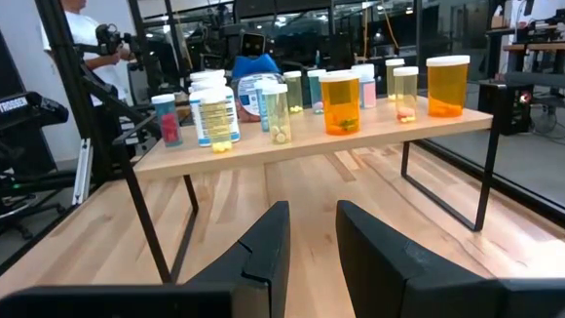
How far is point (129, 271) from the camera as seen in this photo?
384mm

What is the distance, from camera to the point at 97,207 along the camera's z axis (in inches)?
23.14

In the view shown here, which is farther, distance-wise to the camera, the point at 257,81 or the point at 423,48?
the point at 423,48

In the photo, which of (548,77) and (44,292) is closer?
(44,292)

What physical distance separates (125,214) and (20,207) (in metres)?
3.181

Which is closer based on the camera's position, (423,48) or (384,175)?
(384,175)

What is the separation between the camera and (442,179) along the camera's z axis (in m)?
0.508

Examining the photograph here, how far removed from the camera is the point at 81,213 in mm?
570

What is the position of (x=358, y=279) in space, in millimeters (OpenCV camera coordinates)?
(20, 32, 83)

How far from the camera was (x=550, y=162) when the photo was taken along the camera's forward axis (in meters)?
2.307

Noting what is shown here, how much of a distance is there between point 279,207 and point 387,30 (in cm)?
507.8

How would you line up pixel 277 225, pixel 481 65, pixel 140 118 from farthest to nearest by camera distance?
pixel 481 65 > pixel 140 118 > pixel 277 225

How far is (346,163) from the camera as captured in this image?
632mm

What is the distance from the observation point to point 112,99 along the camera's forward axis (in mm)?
693

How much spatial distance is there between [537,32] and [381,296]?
418.1 centimetres

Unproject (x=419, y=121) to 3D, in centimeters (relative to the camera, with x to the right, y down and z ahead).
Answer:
(15.7, -4.3, 35.8)

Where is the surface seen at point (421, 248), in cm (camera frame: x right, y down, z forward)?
(3.1, 2.0, 7.0)

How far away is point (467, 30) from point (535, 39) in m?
1.545

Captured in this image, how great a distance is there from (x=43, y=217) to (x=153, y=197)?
9.384 ft

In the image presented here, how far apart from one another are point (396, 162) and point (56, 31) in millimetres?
704

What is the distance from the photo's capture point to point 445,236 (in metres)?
0.369

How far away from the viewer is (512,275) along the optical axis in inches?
11.74

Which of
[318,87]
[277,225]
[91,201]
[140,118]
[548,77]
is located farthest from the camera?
[548,77]
